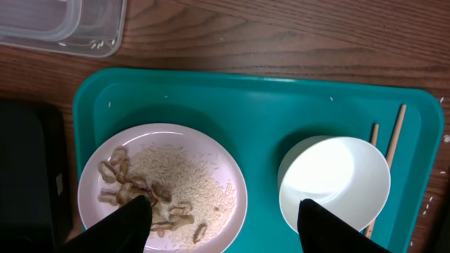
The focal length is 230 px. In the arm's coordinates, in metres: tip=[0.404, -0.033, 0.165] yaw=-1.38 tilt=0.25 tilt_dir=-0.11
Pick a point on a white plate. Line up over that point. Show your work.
White plate: pixel (176, 135)
Spot straight below the gripper: (214, 123)
Gap right in the picture ≈ -0.042 m
Gap up in the picture ≈ -0.012 m
Picture right, in the arm's axes = (cos(yaw), sin(yaw)) = (cos(-1.38), sin(-1.38)) = (0.190, -0.982)
Picture up, in the arm's axes = (-sin(yaw), cos(yaw)) = (0.982, 0.190)
Move = gap right × picture right + gap up × picture up = -0.042 × (0.190, -0.982) + (-0.012) × (0.982, 0.190) = (-0.020, 0.039) m
Goal = tip + move = (0.404, -0.033) + (-0.020, 0.039) = (0.384, 0.006) m
Length of the move = √((-0.020)² + 0.039²) = 0.044 m
Lined up before moving (within 0.02 m)? 0.044 ≥ 0.02, so no
